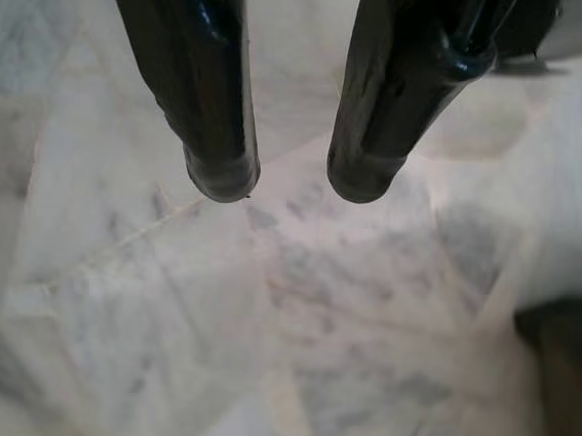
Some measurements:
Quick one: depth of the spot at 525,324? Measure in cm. 76.8 cm
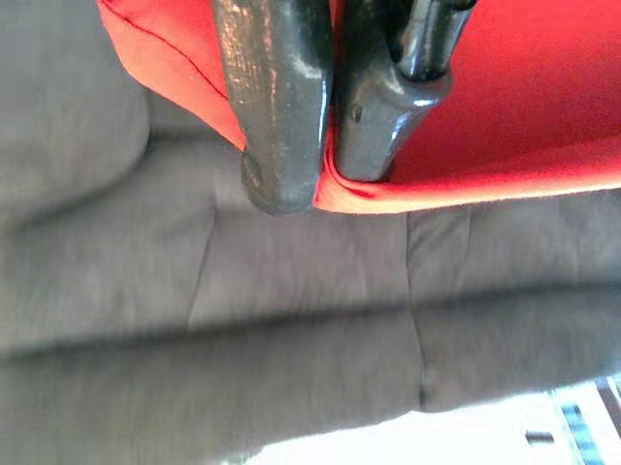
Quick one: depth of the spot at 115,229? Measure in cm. 57.0 cm
